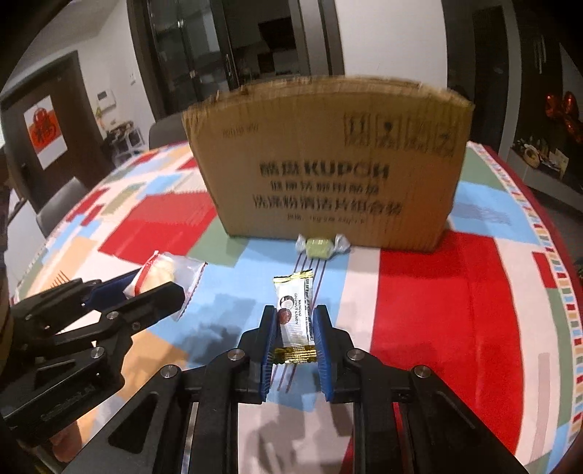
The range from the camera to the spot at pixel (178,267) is 13 centimeters.
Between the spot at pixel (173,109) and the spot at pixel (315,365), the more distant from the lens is the spot at pixel (173,109).
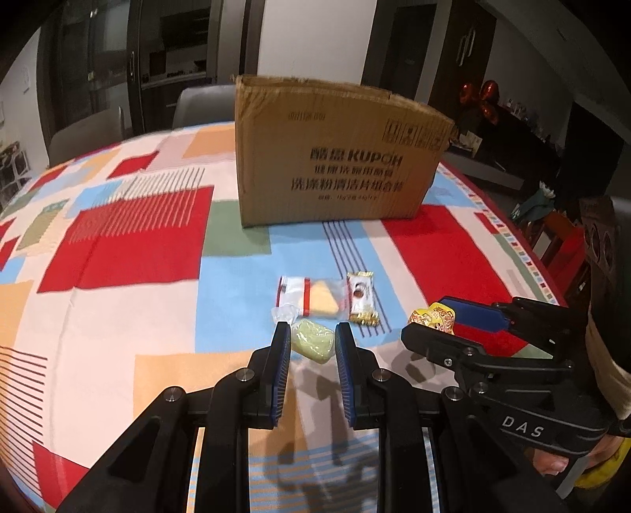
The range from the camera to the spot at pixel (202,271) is 22 centimeters.
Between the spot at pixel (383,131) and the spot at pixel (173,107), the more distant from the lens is the spot at pixel (173,107).
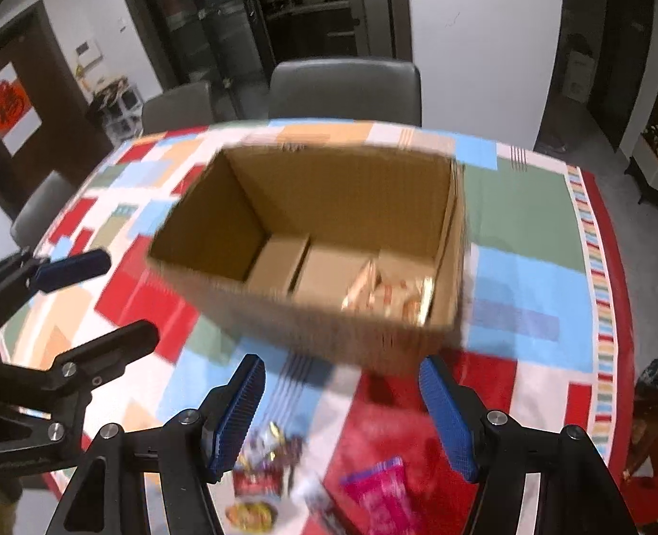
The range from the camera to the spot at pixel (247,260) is 36 centimeters.
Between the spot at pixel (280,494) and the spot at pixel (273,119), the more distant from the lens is the spot at pixel (273,119).
